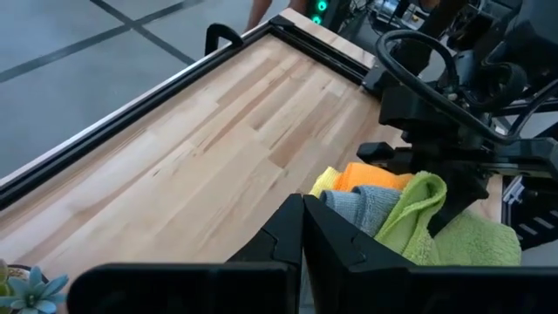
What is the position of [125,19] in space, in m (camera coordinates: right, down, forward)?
(-1.131, -1.016, 2.029)

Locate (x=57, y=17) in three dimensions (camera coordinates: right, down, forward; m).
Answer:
(-1.495, -0.953, 1.866)

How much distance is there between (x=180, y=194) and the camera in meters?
0.47

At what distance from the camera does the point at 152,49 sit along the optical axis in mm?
1923

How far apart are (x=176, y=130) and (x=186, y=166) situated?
83mm

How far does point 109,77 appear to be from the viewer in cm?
169.4

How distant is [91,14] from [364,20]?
7.349 ft

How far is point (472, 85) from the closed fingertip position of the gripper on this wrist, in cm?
23.3

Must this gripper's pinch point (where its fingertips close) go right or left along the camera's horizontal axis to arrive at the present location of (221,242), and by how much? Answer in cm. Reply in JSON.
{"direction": "left", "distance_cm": 10.3}

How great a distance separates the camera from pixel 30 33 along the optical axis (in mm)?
1728

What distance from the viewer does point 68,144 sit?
45.5cm

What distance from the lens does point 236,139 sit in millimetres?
564

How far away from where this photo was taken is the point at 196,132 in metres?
0.55

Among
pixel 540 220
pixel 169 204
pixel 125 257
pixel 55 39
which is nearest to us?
pixel 125 257

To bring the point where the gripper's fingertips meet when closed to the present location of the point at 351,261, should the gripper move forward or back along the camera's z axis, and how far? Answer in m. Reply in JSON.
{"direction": "back", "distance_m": 0.050}

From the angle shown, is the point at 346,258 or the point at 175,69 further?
the point at 175,69

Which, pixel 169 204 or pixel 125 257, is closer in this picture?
pixel 125 257

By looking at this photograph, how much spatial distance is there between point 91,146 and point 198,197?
7.87 inches

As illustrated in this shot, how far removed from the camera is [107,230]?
1.346ft

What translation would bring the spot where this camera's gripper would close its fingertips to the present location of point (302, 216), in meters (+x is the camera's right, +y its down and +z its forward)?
(-0.004, -0.002, -0.026)

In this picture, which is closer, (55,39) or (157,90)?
(157,90)

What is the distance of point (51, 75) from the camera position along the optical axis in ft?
5.23

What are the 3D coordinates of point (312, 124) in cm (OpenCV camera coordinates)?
(7.2, -8.0, 64.2)

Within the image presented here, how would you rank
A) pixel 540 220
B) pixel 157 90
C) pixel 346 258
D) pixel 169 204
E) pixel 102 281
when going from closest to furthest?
pixel 102 281 < pixel 346 258 < pixel 169 204 < pixel 157 90 < pixel 540 220

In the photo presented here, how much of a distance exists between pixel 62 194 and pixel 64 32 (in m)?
1.95

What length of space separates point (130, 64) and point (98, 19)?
1.665 ft

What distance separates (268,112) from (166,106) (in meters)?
0.21
